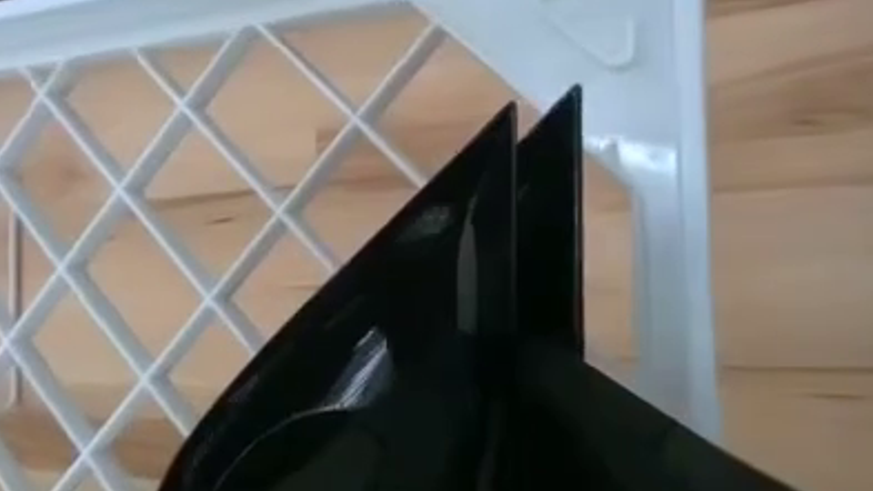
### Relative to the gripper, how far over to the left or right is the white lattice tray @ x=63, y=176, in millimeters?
Left 200 mm

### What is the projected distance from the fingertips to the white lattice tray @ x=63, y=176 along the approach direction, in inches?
10.6 in

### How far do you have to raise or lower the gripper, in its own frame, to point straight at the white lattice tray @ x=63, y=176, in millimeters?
Down 48 mm

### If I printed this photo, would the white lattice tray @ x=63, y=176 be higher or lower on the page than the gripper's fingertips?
Higher

